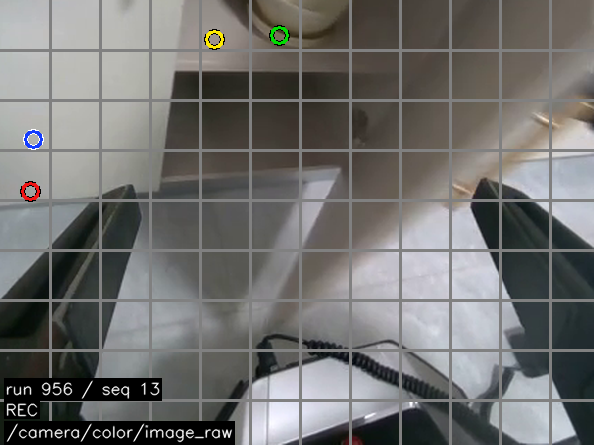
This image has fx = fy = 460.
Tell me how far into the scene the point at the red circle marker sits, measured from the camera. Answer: The depth is 71.5 cm.
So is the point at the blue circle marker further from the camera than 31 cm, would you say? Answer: yes
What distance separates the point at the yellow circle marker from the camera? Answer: About 62.4 cm.
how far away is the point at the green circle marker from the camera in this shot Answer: About 64.4 cm.
